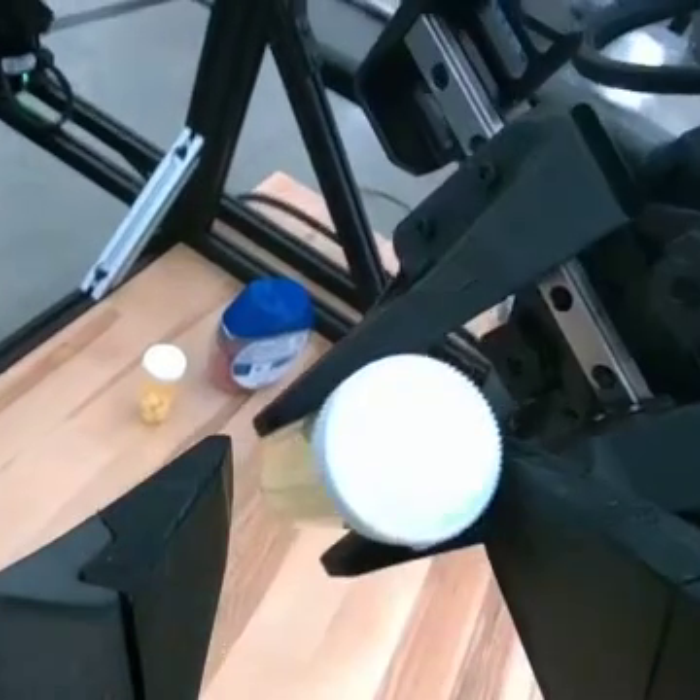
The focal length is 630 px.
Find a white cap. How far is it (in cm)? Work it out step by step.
Position in the image: (405, 448)
Edge pixels: (357, 372), (463, 531)
Size in pixels = √((463 - 357)² + (531 - 372)²) = 191 px
True size ≈ 2.6 cm
Depth = focal length · true size / size in pixels = 630 · 2.6 / 191 = 8.6 cm
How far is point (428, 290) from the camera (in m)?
0.121
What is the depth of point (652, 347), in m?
0.137
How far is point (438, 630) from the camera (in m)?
0.420
